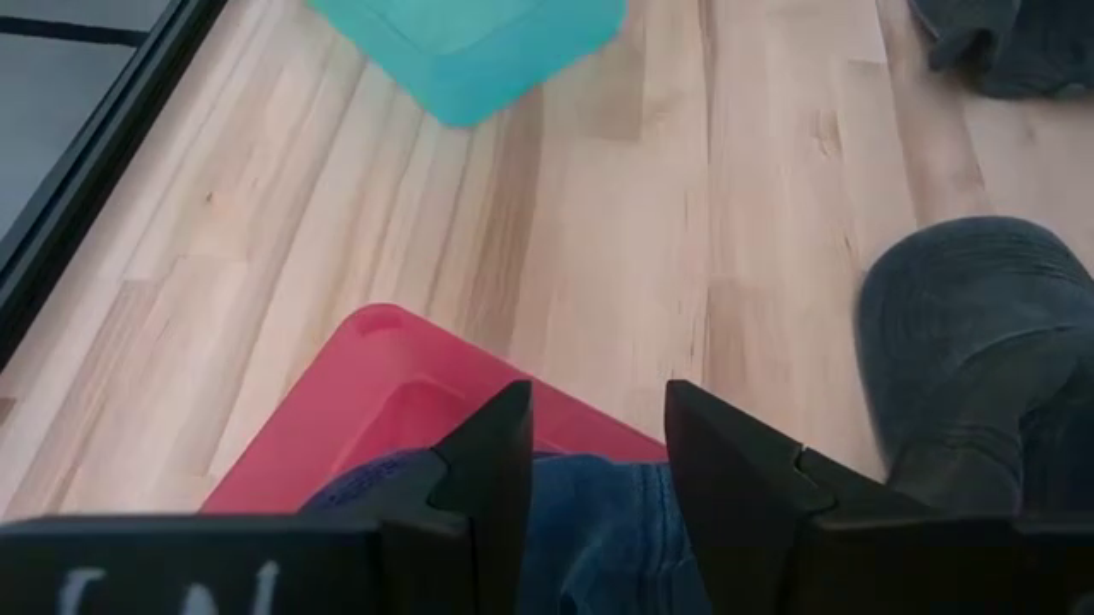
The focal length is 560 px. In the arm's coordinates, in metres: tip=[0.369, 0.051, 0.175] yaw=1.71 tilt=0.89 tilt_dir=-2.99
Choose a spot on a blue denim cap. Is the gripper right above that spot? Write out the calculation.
Blue denim cap: at (597, 530)
Spot straight below the gripper: (589, 485)
Offset right in the image ≈ 0.002 m
Offset up in the image ≈ -0.011 m
Image right, in the arm's axes = (cos(yaw), sin(yaw)) = (cos(1.71), sin(1.71)) = (-0.139, 0.990)
Image up, in the arm's axes = (-sin(yaw), cos(yaw)) = (-0.990, -0.139)
Move = offset right × image right + offset up × image up = 0.002 × (-0.139, 0.990) + (-0.011) × (-0.990, -0.139) = (0.011, 0.004) m
Goal = tip + move = (0.369, 0.051) + (0.011, 0.004) = (0.380, 0.055) m
Distance to move = √(0.011² + 0.004²) = 0.012 m
Lined up (within 0.02 m)? 0.012 < 0.02, so yes
